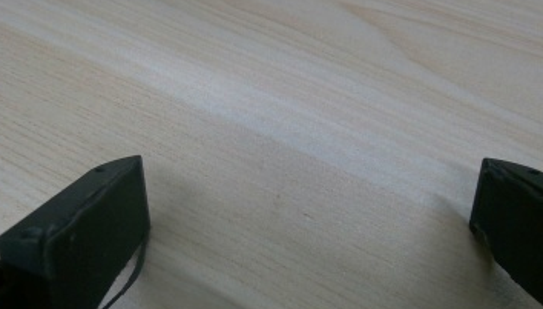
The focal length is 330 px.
In camera coordinates, the point at (385, 223) has a depth of ten centimetres.
In camera coordinates, the point at (514, 254) has a depth of seven centimetres.
In camera coordinates, the point at (236, 176) has a depth of ten centimetres.
In camera coordinates, the point at (319, 182) has a depth of ten centimetres.
In camera coordinates, the point at (542, 97) has a depth of eleven centimetres.
